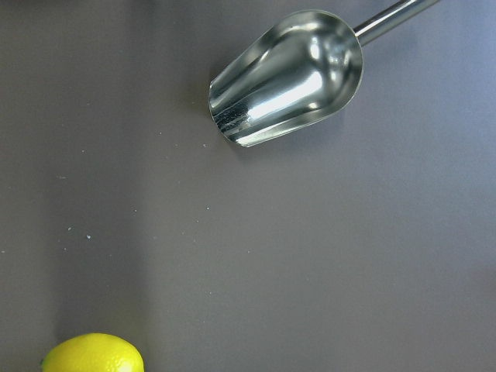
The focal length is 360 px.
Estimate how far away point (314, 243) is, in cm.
37.2
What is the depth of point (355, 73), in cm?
32.6
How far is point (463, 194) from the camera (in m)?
0.387
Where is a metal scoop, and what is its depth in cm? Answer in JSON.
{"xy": [298, 74], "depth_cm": 33.6}
